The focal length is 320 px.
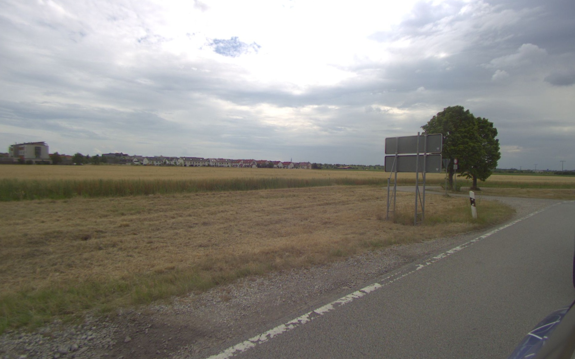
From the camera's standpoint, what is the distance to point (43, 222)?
28.8 ft

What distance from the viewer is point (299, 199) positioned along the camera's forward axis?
16.8m

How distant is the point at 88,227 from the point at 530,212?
16.2 m

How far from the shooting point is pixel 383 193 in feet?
74.4

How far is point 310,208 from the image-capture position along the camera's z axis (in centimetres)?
1386

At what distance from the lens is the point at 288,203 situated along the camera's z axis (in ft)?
49.5

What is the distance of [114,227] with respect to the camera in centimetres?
864

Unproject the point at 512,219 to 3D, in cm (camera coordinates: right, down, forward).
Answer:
(766, 130, 1108)

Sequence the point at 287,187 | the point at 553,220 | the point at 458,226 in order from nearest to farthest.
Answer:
the point at 458,226 → the point at 553,220 → the point at 287,187

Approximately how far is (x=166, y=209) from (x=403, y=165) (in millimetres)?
8938

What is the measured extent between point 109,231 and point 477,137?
33.4m

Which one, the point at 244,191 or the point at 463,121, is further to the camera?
the point at 463,121

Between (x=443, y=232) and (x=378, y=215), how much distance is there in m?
3.24

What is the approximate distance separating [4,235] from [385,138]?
1138 centimetres

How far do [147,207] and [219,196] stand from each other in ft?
17.8

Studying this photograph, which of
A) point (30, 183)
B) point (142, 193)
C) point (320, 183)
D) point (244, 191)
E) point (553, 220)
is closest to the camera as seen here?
point (553, 220)

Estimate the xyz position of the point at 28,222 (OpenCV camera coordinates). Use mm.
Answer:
(-7463, 1176, 9069)

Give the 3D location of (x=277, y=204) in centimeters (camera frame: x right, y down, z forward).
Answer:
(-46, 111, 1445)

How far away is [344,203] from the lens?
53.8 feet

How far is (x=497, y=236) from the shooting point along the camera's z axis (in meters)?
7.79

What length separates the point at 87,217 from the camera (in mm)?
10061

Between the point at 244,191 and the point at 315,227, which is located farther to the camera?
the point at 244,191
